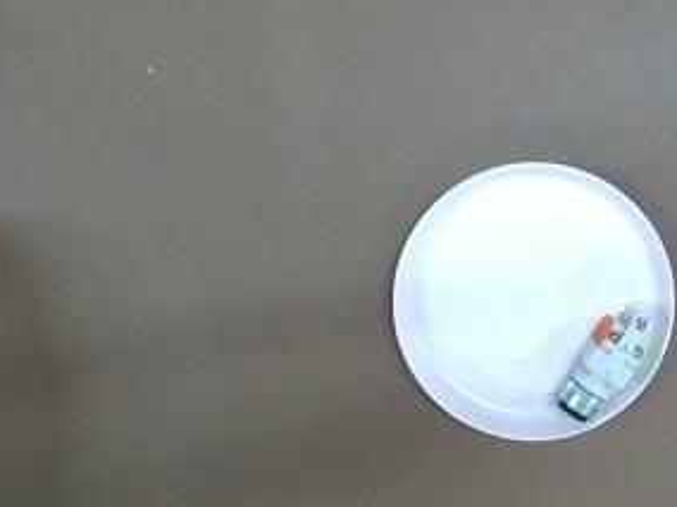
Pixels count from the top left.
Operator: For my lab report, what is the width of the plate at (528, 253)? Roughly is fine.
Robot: ~184 millimeters.
